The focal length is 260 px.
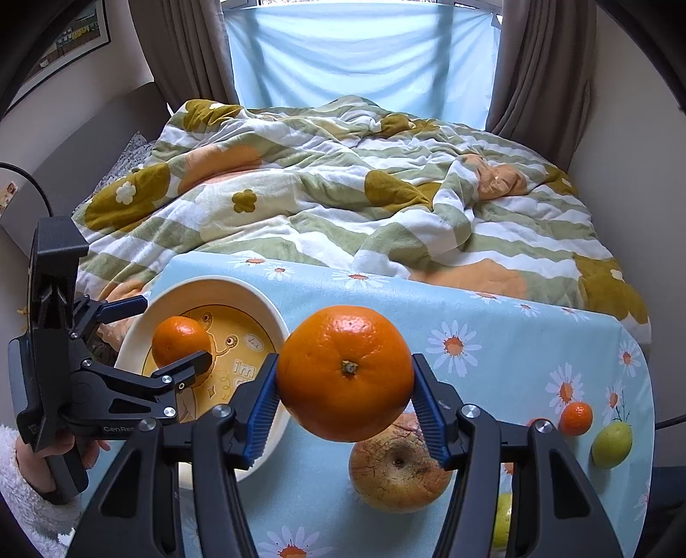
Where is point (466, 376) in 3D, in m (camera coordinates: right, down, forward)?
(0.112, 0.076, 0.213)

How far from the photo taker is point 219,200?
585mm

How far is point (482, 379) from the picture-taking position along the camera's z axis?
0.691ft

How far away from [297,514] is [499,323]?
0.262m

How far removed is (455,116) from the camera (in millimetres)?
1043

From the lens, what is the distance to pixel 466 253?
0.522m

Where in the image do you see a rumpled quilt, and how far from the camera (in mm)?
(343, 193), 598 mm

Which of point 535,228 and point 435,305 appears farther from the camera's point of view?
point 535,228

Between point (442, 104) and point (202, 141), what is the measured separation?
1118 mm

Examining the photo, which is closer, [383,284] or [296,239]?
[383,284]

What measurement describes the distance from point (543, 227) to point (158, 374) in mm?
838

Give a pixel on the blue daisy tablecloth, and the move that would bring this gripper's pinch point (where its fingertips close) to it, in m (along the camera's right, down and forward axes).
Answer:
(493, 344), offset (0.147, 0.013, 0.098)

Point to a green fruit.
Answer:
(612, 444)

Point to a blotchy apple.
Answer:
[399,472]

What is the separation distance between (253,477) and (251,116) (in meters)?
0.936

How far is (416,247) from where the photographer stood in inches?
17.59

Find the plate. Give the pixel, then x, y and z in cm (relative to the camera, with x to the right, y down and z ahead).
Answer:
[266,309], at (-6.7, 1.4, 22.1)

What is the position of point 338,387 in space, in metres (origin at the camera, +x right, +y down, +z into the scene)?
(-0.002, 0.033, 0.089)

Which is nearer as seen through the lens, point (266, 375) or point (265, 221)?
point (266, 375)

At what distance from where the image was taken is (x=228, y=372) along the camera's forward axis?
0.718 feet

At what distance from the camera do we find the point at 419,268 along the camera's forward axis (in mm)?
467

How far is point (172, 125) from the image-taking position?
2.270ft
